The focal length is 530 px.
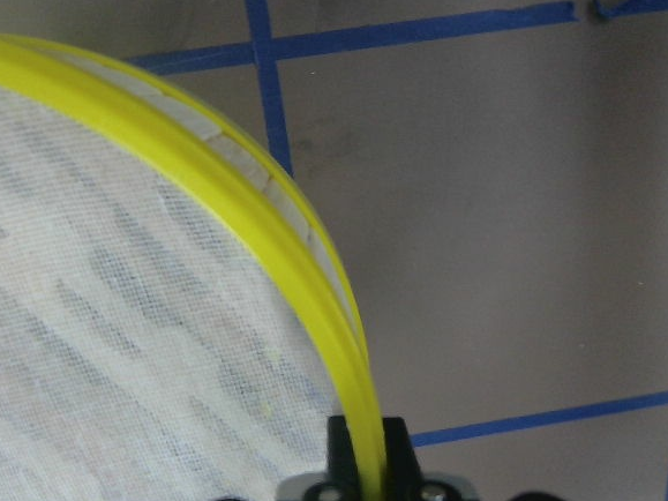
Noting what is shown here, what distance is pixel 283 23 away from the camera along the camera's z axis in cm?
25.0

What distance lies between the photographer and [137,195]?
0.140 metres

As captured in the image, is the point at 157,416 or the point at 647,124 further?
the point at 647,124

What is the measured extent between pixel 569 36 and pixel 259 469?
0.805 feet

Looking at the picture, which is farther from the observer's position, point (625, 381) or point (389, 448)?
point (625, 381)

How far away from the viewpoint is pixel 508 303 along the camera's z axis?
31.0 centimetres

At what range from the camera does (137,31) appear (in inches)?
9.62

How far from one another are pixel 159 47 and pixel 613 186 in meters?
0.246

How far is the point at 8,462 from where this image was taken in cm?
17.7

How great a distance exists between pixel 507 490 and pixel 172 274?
11.91 inches

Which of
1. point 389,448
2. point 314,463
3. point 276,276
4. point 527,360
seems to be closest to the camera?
point 276,276

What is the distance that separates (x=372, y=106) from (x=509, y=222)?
10.0 cm

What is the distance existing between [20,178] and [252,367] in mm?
81

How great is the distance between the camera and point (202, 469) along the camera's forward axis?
0.173 metres

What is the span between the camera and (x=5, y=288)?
0.512 feet

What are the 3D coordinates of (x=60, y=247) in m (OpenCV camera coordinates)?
(-0.077, -0.001, 0.150)

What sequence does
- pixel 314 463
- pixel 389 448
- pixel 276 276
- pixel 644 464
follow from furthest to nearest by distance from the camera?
pixel 644 464 → pixel 314 463 → pixel 389 448 → pixel 276 276

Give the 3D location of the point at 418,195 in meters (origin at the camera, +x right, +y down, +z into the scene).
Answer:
(0.045, -0.029, 0.284)

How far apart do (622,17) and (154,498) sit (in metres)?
0.298

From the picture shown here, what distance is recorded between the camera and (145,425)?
170 millimetres

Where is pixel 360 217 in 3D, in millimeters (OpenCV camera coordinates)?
(14, -18, 284)

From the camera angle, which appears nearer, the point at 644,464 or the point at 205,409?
the point at 205,409

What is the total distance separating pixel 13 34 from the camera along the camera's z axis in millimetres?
239
